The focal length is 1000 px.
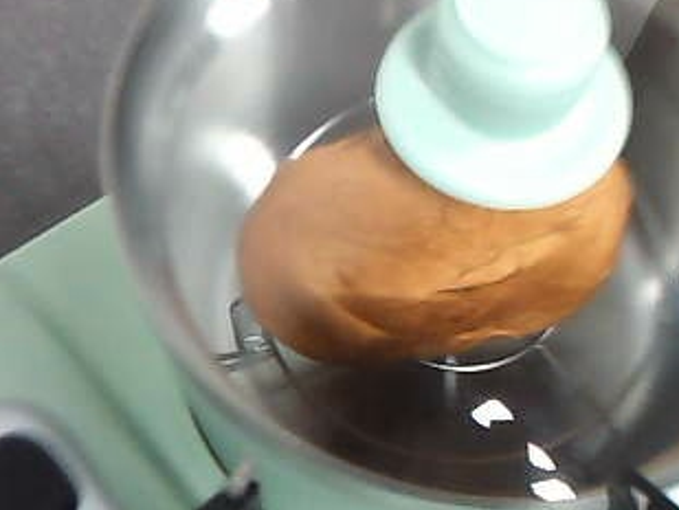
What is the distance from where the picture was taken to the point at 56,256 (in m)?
0.295

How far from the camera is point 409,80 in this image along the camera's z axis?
0.189 m

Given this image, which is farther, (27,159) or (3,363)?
(27,159)

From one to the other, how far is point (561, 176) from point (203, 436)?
13.5 cm

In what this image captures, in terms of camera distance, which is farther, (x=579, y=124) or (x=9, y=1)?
(x=9, y=1)

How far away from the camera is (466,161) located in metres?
0.184

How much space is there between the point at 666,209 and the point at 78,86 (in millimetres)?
244

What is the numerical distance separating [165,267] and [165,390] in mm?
85

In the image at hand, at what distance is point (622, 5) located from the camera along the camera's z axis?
0.233m

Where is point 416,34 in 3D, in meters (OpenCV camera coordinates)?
(0.015, -0.043, 0.193)

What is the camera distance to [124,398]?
0.277 meters

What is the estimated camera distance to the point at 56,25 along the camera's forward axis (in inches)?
15.98

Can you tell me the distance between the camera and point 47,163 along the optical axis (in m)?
0.378

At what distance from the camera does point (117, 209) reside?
0.649 ft

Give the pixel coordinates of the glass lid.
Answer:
[484,168]

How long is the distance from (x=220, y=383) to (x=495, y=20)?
8.2 centimetres

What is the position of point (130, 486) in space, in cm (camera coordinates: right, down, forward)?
(-4.6, 5.2, 22.9)

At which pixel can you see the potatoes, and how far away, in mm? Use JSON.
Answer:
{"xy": [431, 256], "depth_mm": 193}

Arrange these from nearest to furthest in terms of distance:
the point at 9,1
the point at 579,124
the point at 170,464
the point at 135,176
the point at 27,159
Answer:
1. the point at 579,124
2. the point at 135,176
3. the point at 170,464
4. the point at 27,159
5. the point at 9,1
